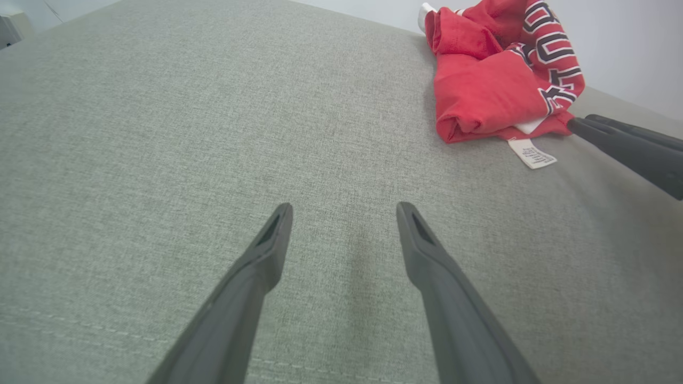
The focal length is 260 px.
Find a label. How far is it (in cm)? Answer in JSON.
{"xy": [537, 159], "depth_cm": 20.7}
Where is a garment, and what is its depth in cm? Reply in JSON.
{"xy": [510, 86], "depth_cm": 18.8}
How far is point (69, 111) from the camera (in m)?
0.160
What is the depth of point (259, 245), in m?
0.084
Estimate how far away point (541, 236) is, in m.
0.170
